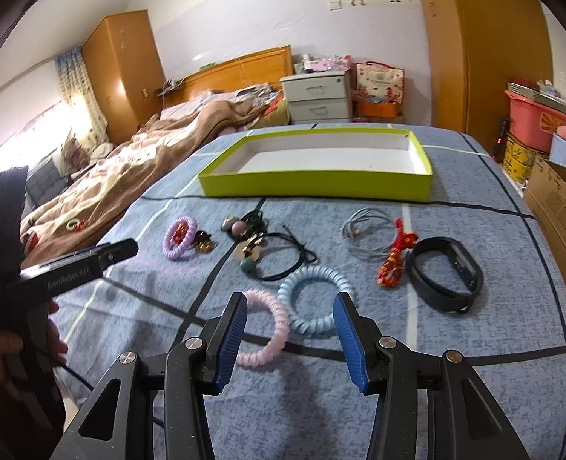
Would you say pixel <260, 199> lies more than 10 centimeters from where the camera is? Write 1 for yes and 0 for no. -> 1
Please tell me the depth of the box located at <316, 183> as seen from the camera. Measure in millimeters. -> Maybe 237 millimeters.
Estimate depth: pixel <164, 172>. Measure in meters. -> I'd say 0.664 meters.
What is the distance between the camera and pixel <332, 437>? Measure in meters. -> 0.082 meters or so.
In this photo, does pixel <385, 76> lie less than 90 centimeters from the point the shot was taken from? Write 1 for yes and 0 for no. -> 0
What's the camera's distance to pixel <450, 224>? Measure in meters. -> It's about 0.178 meters away.
